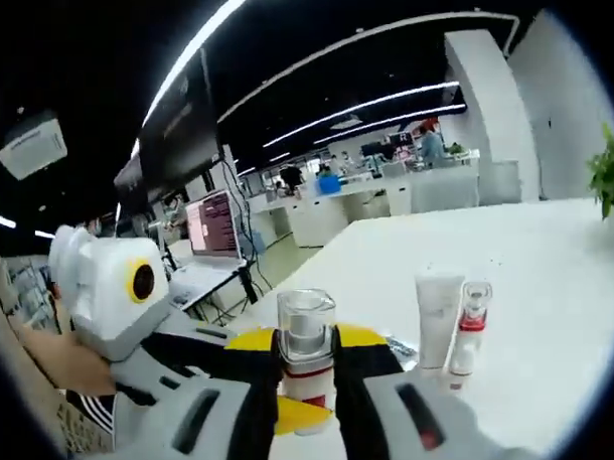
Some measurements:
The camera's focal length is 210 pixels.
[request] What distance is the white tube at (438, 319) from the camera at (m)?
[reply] 0.203 m
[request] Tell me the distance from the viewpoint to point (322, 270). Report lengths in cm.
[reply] 74.6 cm
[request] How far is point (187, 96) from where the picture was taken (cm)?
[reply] 42.8 cm
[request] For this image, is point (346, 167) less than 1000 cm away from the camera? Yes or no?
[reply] yes
